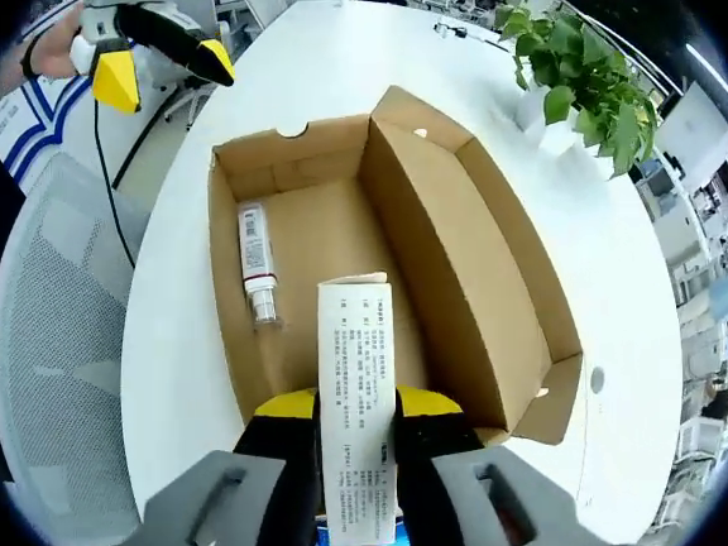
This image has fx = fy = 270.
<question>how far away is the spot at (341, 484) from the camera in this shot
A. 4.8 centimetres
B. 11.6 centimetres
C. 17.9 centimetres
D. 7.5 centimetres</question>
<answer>D</answer>
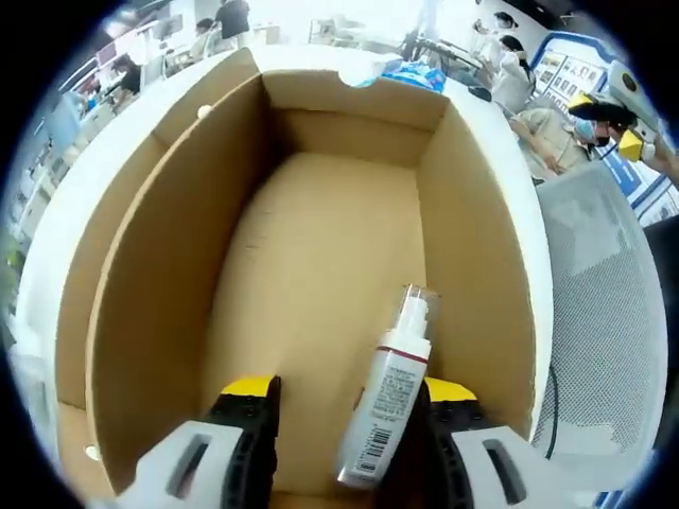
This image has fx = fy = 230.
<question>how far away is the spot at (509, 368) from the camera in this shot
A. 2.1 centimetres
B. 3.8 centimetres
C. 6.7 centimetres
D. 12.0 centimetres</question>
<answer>C</answer>
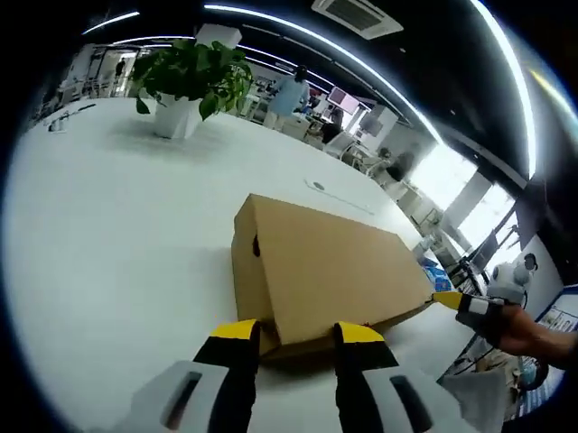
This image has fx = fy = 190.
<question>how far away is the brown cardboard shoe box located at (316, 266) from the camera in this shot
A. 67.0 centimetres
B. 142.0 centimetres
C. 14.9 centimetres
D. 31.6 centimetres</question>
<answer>C</answer>
